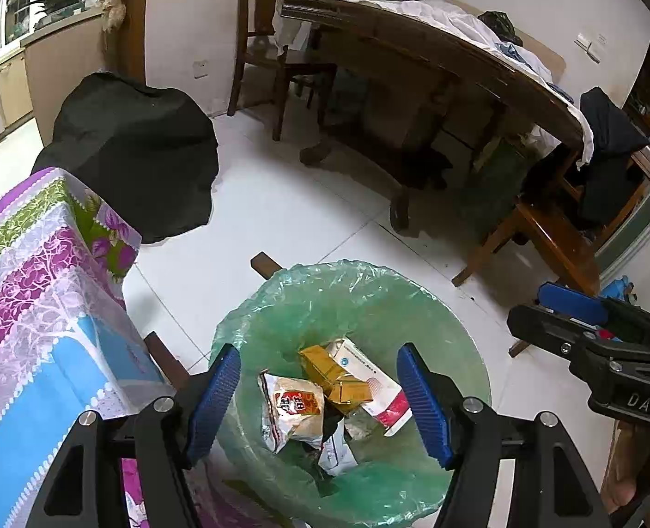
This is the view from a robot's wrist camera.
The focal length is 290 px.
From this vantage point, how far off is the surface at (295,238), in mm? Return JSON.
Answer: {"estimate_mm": 960}
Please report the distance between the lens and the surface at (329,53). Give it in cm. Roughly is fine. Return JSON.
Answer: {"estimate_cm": 70}
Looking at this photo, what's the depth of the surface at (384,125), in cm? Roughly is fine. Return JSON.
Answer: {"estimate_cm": 106}
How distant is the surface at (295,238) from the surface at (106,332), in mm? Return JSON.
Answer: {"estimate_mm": 786}
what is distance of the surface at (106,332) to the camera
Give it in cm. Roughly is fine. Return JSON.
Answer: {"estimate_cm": 19}
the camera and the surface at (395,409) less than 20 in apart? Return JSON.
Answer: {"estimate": true}
